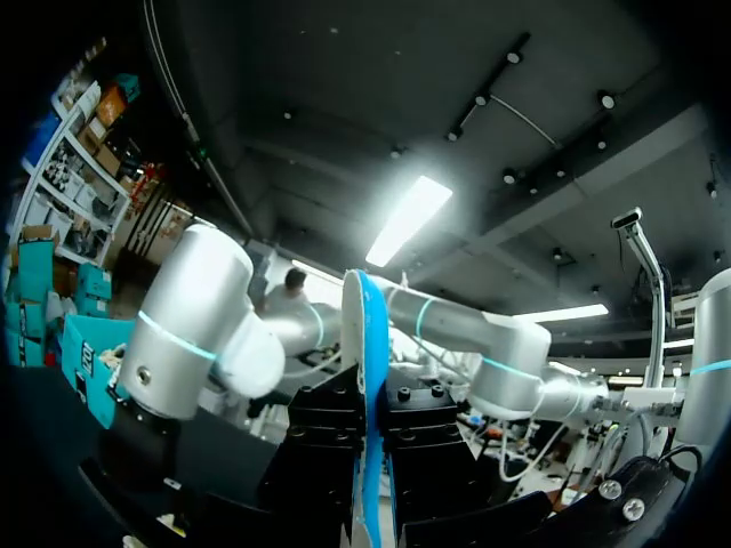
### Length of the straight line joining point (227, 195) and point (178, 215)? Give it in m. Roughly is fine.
1.10 m

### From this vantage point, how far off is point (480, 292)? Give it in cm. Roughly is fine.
496 cm

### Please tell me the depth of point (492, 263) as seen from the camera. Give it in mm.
3692 mm

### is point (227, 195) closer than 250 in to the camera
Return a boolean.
True

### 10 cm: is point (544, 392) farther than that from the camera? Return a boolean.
True

